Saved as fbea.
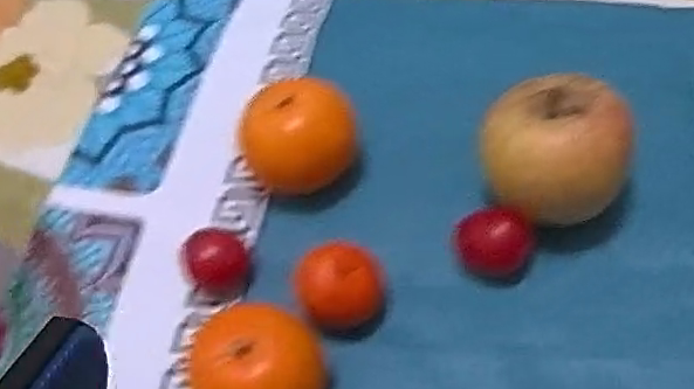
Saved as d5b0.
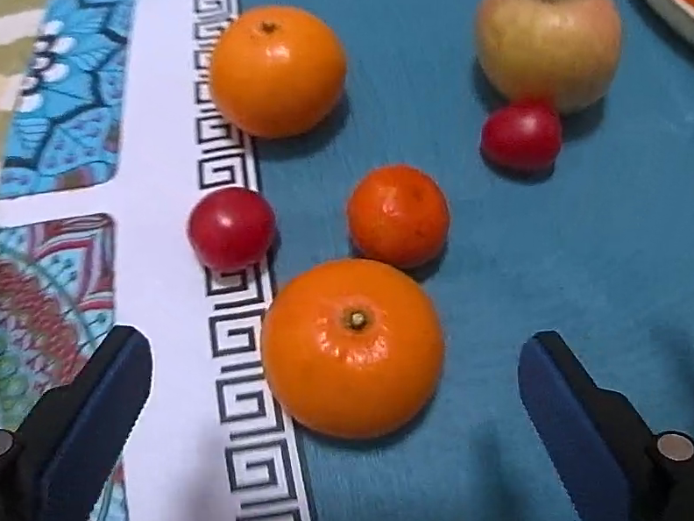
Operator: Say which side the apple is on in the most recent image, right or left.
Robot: right
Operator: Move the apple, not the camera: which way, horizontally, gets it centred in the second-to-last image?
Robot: left
